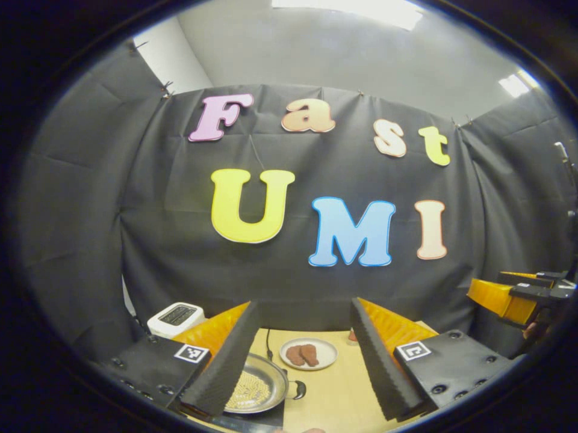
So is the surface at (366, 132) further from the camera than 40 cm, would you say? yes
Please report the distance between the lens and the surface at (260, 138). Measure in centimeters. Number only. 79.2
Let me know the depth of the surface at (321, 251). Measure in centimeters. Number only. 75.2
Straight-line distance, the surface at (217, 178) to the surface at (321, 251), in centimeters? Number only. 55.6
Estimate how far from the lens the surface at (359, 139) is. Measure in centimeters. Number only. 76.2
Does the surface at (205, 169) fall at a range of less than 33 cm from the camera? no
